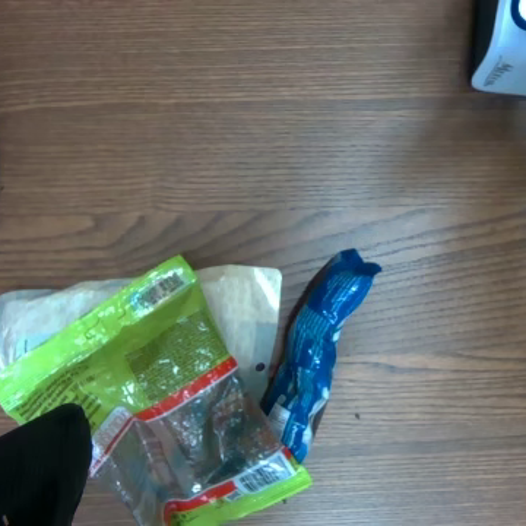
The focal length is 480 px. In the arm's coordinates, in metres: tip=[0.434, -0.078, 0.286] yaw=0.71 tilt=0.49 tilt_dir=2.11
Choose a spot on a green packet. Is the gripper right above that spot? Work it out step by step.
Green packet: pixel (193, 460)
Going straight down, the gripper lands at: (299, 320)
Gap right in the picture ≈ -0.071 m
Gap up in the picture ≈ -0.093 m
Picture right, in the arm's axes = (cos(yaw), sin(yaw)) = (cos(0.71), sin(0.71)) = (0.758, 0.652)
Picture up, in the arm's axes = (-sin(yaw), cos(yaw)) = (-0.652, 0.758)
Move = gap right · picture right + gap up · picture up = -0.071 · (0.758, 0.652) + (-0.093) · (-0.652, 0.758) = (0.007, -0.117) m
New position = tip + move = (0.434, -0.078) + (0.007, -0.117) = (0.441, -0.195) m
Length of the move = √(0.007² + (-0.117)²) = 0.117 m
Lined up (within 0.02 m)? 0.117 ≥ 0.02, so no
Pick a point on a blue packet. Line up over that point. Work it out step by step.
Blue packet: pixel (339, 287)
Going straight down, the gripper lands at: (299, 320)
Gap right in the picture ≈ 0.028 m
Gap up in the picture ≈ 0.025 m
Picture right, in the arm's axes = (cos(yaw), sin(yaw)) = (cos(0.71), sin(0.71)) = (0.758, 0.652)
Picture up, in the arm's axes = (-sin(yaw), cos(yaw)) = (-0.652, 0.758)
Move = gap right · picture right + gap up · picture up = 0.028 · (0.758, 0.652) + 0.025 · (-0.652, 0.758) = (0.005, 0.037) m
New position = tip + move = (0.434, -0.078) + (0.005, 0.037) = (0.439, -0.041) m
Length of the move = √(0.005² + 0.037²) = 0.037 m
Lined up to begin with (within 0.02 m)? 0.037 ≥ 0.02, so no
